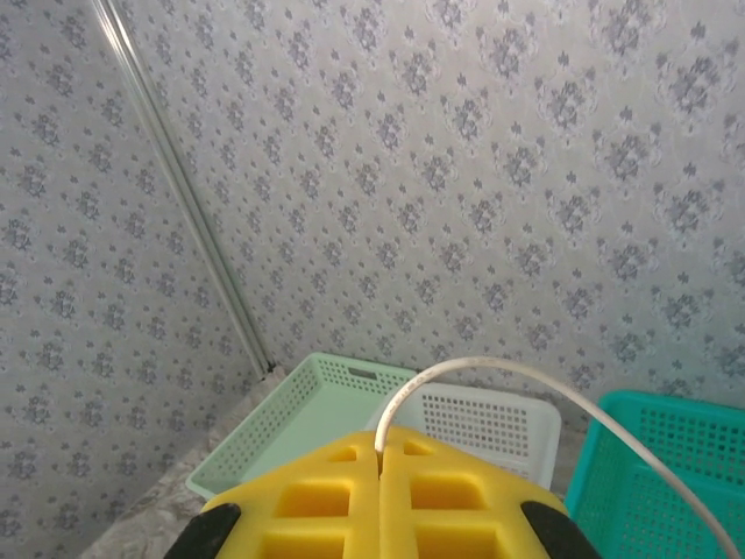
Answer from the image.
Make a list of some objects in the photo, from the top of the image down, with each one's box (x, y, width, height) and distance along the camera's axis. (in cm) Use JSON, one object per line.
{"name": "light green plastic basket", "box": [186, 353, 230, 145], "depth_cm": 91.6}
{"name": "white plastic basket", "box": [367, 383, 194, 106], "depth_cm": 64.9}
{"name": "teal plastic basket", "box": [566, 391, 179, 168], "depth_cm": 57.6}

